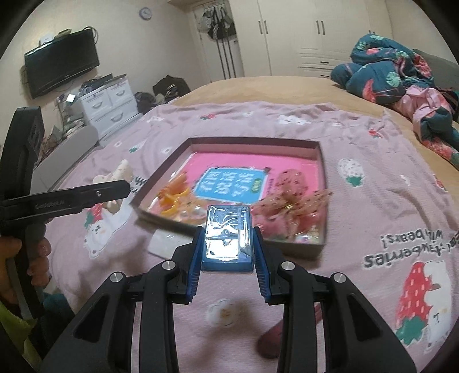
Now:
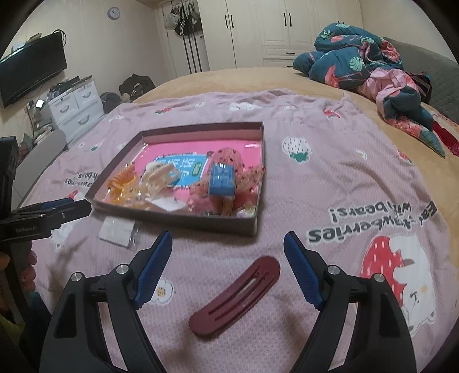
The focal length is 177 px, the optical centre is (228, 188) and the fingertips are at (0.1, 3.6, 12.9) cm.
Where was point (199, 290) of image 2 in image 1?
[265, 312]
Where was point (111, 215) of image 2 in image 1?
[162, 228]
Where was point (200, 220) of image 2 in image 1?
[267, 243]
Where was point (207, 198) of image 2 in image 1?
[275, 222]
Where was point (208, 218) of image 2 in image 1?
[277, 242]
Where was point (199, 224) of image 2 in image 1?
[265, 246]
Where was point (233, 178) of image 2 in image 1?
[298, 201]
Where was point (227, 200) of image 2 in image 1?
[293, 223]
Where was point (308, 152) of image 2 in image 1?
[361, 177]
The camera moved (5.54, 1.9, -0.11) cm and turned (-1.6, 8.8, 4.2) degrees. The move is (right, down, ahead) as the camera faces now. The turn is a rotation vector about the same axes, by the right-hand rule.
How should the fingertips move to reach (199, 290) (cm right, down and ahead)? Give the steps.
Same point in image 1: (265, 312)
Lens distortion: too large to triangulate
Depth by eye ≈ 15.9 cm
Right of the camera ≈ -3.0 cm
Down from the camera ≈ 10.6 cm
From the fingertips = (right, down, depth) - fingertips = (-3.0, 10.6, 15.9) - (0.1, 3.6, 12.9) = (-3.1, 7.0, 3.0) cm
Is that point where the fingertips would close? no
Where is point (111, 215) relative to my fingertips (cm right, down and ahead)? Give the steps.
Same point in image 1: (162, 228)
Lens distortion: too large to triangulate
Depth by eye ≈ 23.8 cm
Right of the camera ≈ -18.9 cm
Down from the camera ≈ 4.4 cm
From the fingertips = (right, down, depth) - fingertips = (-18.9, 4.4, 23.8) - (0.1, 3.6, 12.9) = (-19.0, 0.8, 10.9) cm
Is that point where the fingertips would close? no
